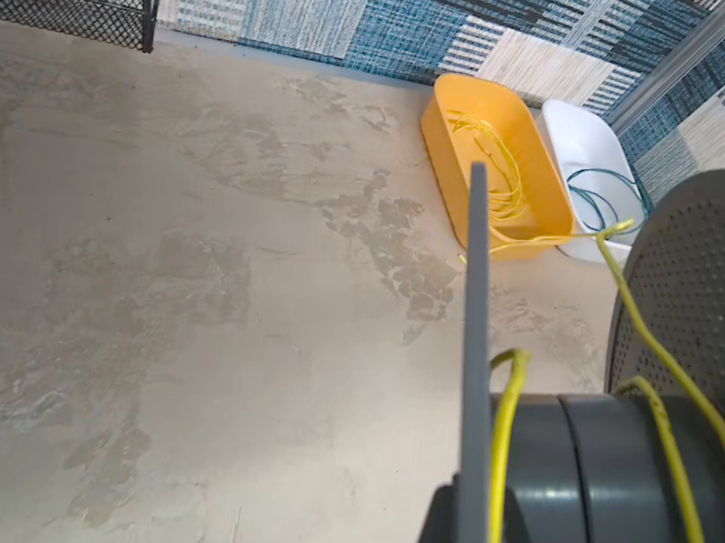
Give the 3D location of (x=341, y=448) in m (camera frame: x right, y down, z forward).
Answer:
(-0.012, 0.138, 0.466)

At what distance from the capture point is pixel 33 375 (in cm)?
41.9

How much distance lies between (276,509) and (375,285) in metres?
0.209

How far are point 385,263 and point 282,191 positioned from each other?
127 millimetres

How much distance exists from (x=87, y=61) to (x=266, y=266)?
0.812ft

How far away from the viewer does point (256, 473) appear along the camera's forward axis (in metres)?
0.438

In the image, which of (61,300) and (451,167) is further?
(451,167)

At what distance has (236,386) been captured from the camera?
1.513 feet

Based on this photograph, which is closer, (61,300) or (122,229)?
(61,300)

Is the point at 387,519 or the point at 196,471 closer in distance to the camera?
the point at 196,471

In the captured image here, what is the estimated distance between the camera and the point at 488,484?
0.228ft

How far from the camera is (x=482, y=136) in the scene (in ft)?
2.358

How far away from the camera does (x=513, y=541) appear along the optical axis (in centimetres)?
8.1

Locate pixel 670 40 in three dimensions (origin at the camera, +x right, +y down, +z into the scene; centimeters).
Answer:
(52.3, -37.2, 76.4)

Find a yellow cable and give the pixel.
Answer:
(680, 478)

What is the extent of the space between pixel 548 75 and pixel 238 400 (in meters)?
0.665

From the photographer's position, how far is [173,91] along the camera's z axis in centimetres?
56.3

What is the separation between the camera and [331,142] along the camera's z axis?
613mm
